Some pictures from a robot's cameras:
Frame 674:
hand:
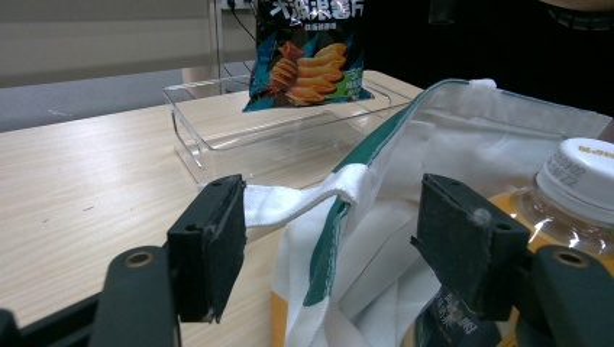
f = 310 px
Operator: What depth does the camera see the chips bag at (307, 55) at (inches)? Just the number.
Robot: 14.3
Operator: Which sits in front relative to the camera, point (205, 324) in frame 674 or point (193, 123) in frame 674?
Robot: point (205, 324) in frame 674
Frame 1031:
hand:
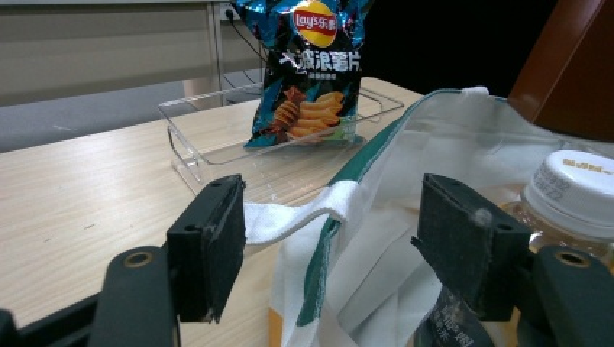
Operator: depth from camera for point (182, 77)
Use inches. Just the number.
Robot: 61.4
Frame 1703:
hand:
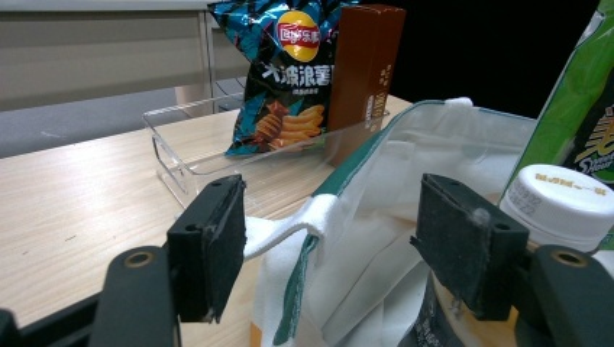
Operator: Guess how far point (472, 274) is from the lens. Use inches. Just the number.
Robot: 3.0
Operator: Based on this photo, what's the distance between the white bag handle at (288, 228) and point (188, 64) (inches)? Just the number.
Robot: 64.2
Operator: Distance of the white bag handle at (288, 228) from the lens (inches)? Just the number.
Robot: 5.4
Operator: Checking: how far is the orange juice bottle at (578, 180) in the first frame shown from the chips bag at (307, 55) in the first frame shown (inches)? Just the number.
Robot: 12.1
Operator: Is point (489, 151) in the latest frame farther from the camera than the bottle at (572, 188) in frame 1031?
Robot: Yes.
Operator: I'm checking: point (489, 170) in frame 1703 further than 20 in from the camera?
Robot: No.
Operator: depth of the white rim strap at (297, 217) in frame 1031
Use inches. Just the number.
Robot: 5.4
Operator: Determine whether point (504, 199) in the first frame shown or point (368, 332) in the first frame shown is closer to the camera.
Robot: point (504, 199) in the first frame shown
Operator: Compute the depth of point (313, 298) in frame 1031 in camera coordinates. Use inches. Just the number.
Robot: 4.7
